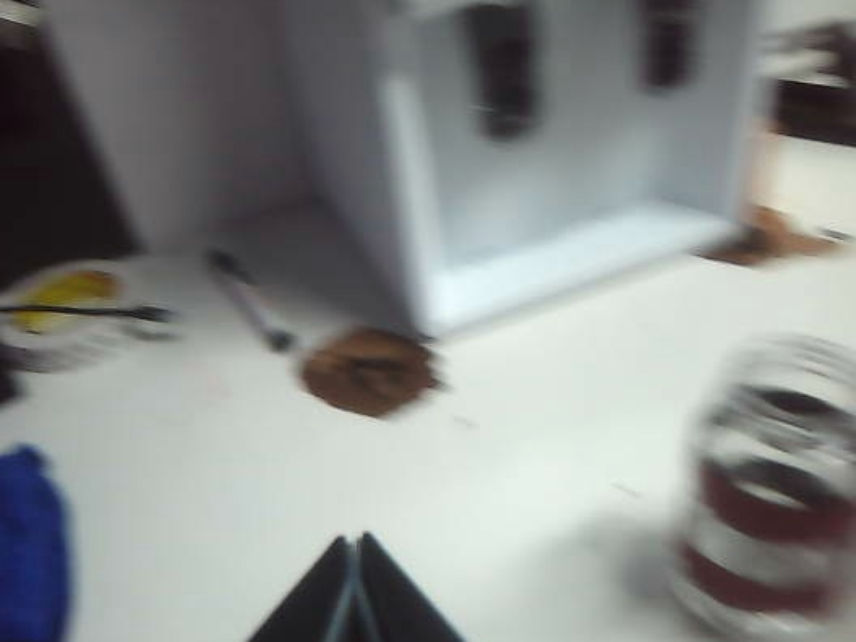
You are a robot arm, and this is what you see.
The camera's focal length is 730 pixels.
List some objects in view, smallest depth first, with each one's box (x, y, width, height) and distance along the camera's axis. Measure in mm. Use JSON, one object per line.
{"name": "glass jar", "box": [673, 337, 183, 303], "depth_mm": 278}
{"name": "brown leather piece", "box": [302, 329, 136, 89], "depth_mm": 507}
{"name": "brown leather piece", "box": [704, 208, 136, 58], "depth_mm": 536}
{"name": "yellow object", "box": [11, 271, 109, 63], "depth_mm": 623}

